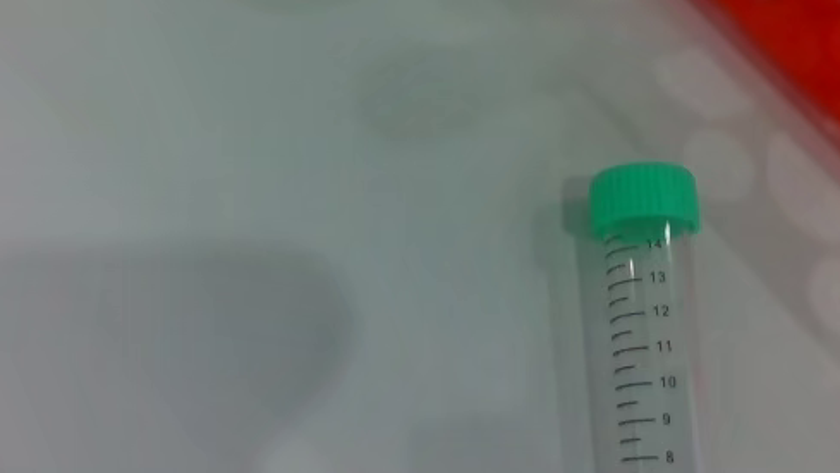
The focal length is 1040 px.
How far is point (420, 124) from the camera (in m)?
0.212
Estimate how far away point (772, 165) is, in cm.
22.6
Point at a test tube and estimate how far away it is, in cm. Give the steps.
Location: (645, 208)
Endpoints: (587, 344), (694, 342)
Span in pixels = sqrt((694 - 587)^2 + (344 - 342)^2) = 107 px
True span ≈ 2.1 cm
Distance from the camera = focal length * true span / span in pixels = 1040 * 2.1 / 107 = 20.4 cm
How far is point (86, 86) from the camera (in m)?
0.200
